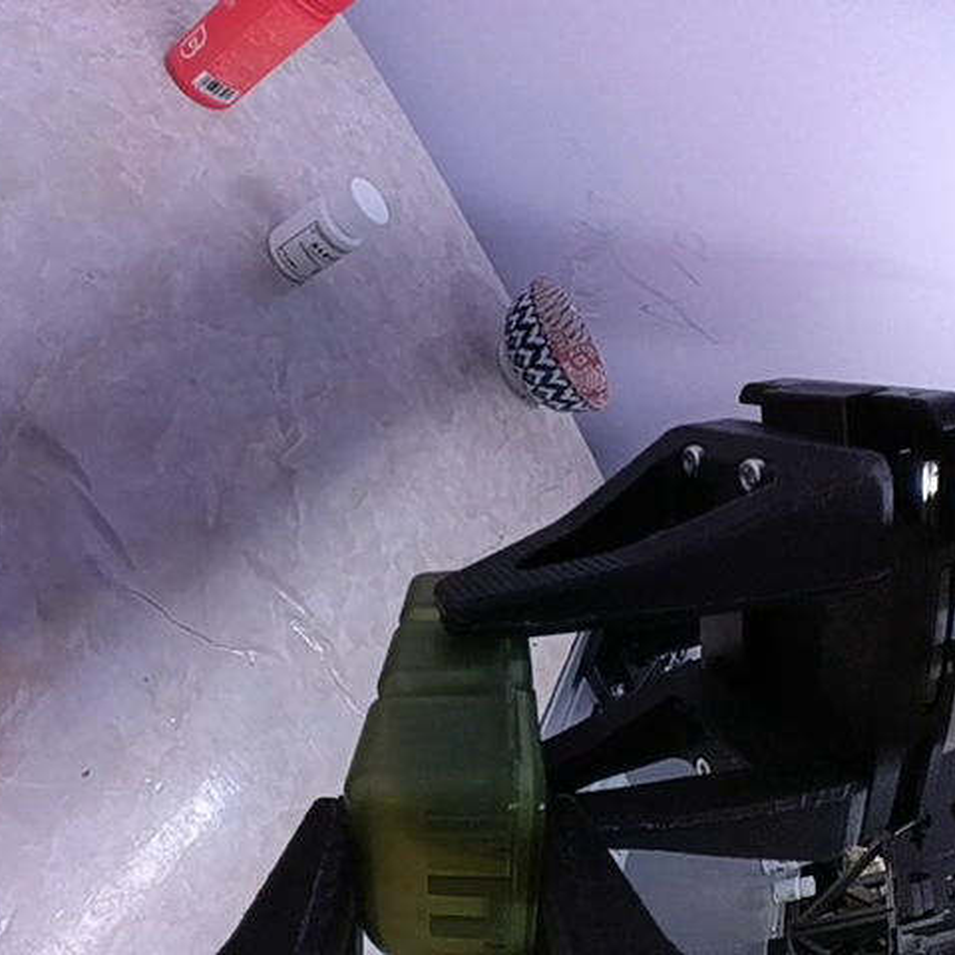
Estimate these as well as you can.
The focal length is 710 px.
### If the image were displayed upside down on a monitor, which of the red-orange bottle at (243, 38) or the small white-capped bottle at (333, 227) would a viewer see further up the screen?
the small white-capped bottle

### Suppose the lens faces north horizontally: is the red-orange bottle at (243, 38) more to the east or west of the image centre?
west

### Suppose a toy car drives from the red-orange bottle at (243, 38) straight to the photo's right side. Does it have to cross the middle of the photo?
yes

